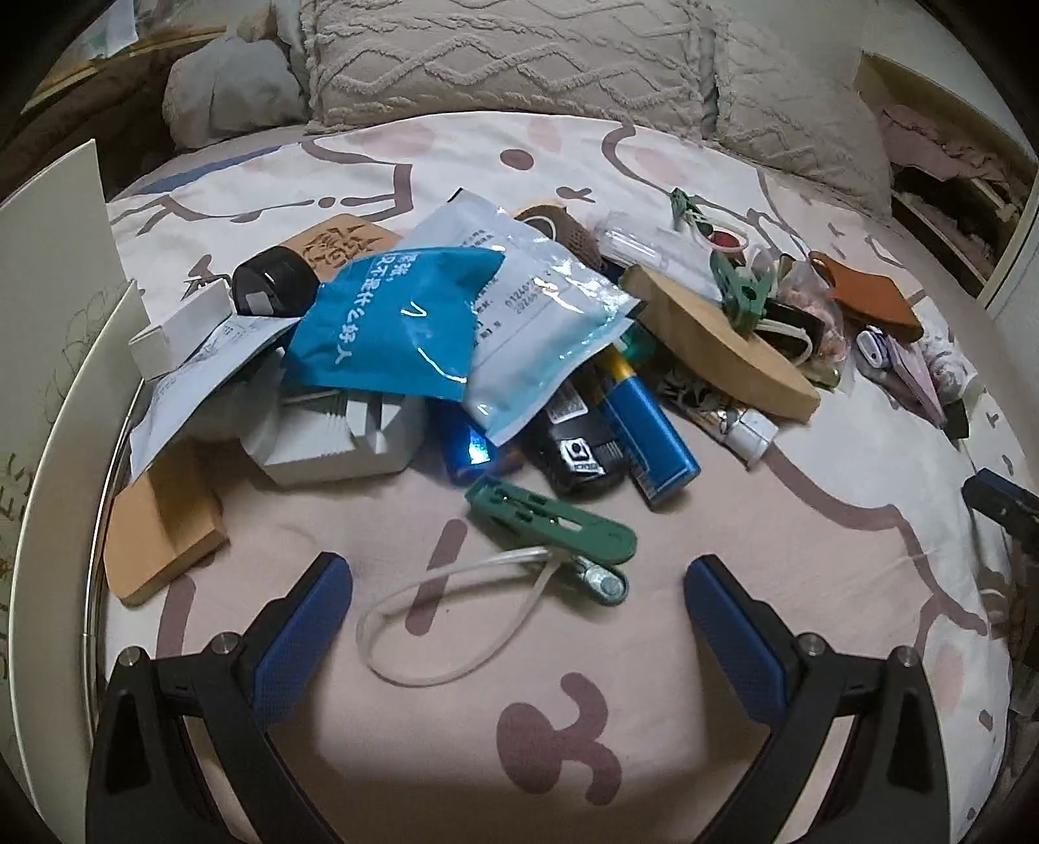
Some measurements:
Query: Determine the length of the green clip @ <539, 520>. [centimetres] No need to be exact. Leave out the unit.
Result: 5
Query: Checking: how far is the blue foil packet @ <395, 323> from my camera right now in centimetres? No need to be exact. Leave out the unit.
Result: 11
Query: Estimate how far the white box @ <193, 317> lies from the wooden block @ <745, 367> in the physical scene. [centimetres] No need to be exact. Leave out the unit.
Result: 20
